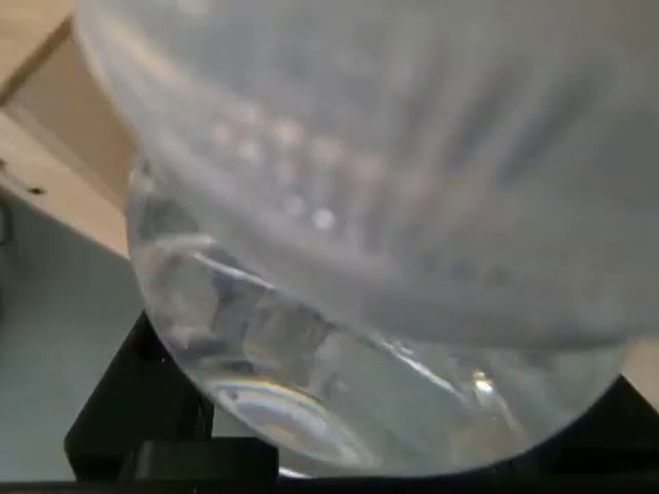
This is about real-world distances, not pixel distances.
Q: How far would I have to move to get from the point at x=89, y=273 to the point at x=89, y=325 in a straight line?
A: 0.22 meters.
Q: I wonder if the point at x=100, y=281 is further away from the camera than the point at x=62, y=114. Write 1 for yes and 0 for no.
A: 1
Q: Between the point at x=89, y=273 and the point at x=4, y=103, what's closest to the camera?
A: The point at x=4, y=103.
